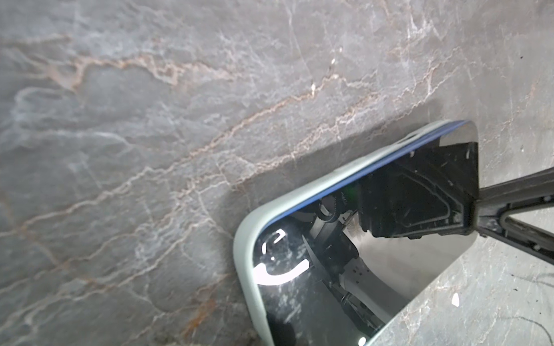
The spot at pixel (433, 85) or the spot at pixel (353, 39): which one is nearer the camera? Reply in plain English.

Looks like the spot at pixel (353, 39).

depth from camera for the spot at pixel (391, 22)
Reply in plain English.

Close to 13.5 cm.

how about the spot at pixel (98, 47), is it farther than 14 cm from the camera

No.

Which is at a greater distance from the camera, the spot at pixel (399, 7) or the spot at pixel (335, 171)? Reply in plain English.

Farther: the spot at pixel (399, 7)

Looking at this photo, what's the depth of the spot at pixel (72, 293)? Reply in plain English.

Its depth is about 6.5 cm.

